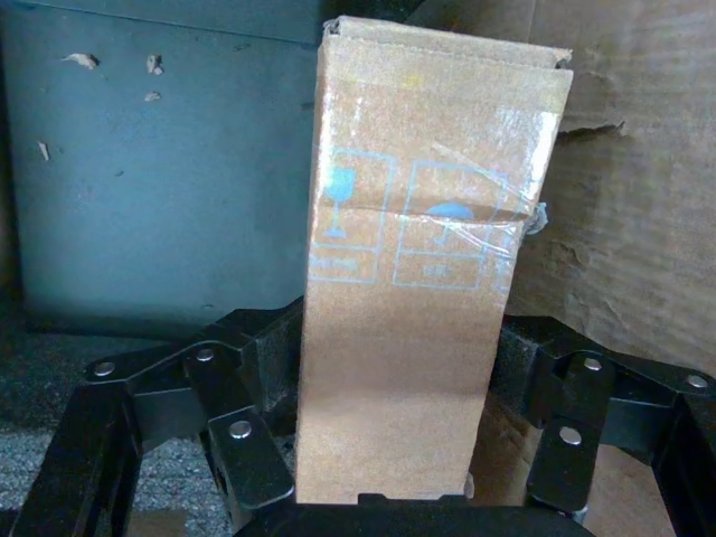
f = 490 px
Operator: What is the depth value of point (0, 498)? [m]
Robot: Roughly 0.216 m.
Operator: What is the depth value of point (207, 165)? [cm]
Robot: Roughly 27.1 cm.
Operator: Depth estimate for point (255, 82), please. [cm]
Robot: Roughly 25.7 cm.
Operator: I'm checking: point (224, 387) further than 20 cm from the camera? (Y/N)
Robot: N.
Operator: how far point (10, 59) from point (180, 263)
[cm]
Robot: Roughly 13.1 cm.
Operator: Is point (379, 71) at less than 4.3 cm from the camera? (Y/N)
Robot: N.
